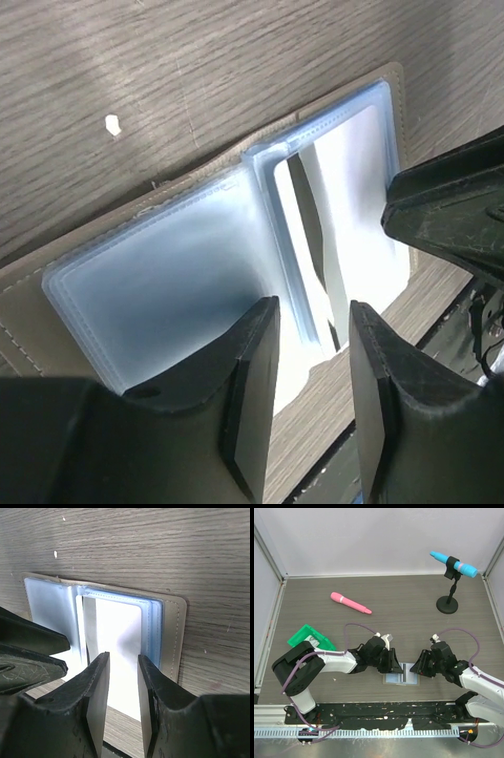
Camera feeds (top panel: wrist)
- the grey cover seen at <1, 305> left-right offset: left by 2.8in
